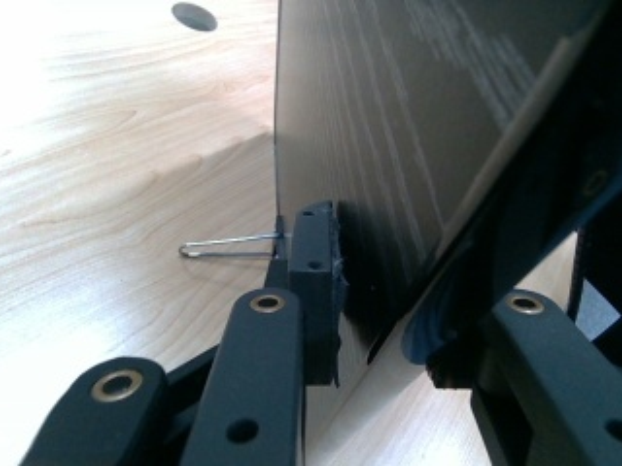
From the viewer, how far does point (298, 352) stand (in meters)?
0.065

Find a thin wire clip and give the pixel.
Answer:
[230, 241]

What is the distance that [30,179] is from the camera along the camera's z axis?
289 millimetres

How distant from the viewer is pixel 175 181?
1.103 ft

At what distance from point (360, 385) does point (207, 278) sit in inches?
8.86

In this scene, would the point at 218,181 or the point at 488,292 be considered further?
the point at 218,181

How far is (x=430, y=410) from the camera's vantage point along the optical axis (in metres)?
0.314

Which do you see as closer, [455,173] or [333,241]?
[455,173]

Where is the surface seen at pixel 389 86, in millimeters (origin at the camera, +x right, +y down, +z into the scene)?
(15, -27, 77)

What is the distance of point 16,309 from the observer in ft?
0.797

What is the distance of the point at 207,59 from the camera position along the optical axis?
438 millimetres

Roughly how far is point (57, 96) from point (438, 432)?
1.275ft

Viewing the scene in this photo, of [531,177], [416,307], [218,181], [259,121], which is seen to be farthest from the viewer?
[259,121]

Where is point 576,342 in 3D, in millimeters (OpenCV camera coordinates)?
(42, 17, 65)

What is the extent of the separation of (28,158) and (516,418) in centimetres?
33.4

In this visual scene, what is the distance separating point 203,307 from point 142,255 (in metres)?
0.055

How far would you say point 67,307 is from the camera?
25.4 centimetres

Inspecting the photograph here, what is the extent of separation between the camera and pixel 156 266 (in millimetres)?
290
